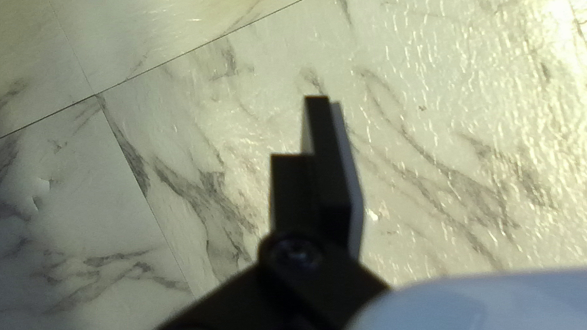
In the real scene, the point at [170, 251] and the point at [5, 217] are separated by 11.8 centimeters, point to point.
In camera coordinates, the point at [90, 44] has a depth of 44.3 centimeters.
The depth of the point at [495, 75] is 44.8 centimeters.
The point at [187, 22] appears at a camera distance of 44.0 centimeters.
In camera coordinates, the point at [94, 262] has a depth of 47.3 centimeters.
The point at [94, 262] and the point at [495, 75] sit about 29.9 centimeters from each other.
